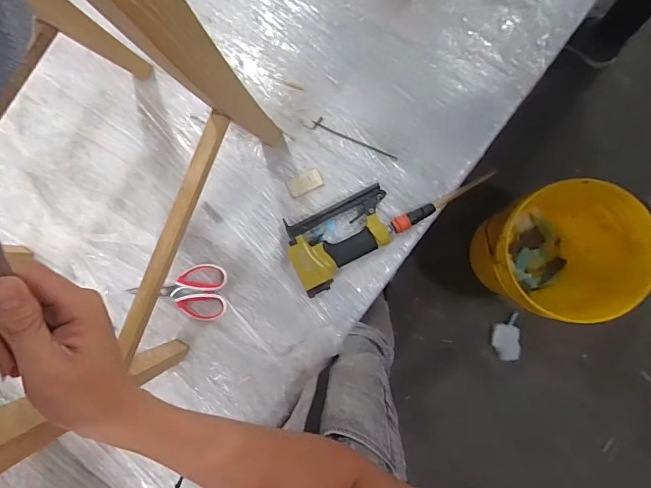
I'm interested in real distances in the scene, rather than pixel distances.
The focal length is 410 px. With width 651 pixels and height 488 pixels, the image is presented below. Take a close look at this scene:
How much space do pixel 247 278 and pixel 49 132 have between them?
0.485m

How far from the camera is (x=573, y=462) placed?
1322 millimetres

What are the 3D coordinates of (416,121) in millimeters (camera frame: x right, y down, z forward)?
(156, -213, 739)

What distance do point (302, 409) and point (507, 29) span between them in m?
0.713

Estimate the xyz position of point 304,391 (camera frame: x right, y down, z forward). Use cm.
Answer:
(-3.6, 23.8, 66.7)

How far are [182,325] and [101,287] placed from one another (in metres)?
0.171

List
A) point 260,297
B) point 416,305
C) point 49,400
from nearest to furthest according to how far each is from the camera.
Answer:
1. point 49,400
2. point 260,297
3. point 416,305

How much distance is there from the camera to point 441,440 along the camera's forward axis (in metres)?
1.357

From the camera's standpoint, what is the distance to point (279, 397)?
72.5 cm

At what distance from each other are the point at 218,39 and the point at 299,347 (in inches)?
22.86

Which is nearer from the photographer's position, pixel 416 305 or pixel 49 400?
pixel 49 400

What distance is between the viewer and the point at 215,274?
2.385ft

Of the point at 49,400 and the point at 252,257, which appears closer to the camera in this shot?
the point at 49,400

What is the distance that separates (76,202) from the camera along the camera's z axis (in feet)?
2.429

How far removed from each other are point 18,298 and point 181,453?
6.06 inches

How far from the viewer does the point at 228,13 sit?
748 millimetres

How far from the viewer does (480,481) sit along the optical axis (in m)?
1.333

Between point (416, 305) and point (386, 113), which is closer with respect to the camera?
point (386, 113)

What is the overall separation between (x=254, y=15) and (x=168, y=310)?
562 mm

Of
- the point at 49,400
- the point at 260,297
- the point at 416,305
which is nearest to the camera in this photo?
the point at 49,400

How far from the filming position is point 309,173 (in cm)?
74.1

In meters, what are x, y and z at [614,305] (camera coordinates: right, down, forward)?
(0.676, 0.146, 1.046)

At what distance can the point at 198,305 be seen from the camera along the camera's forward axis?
72.5 cm
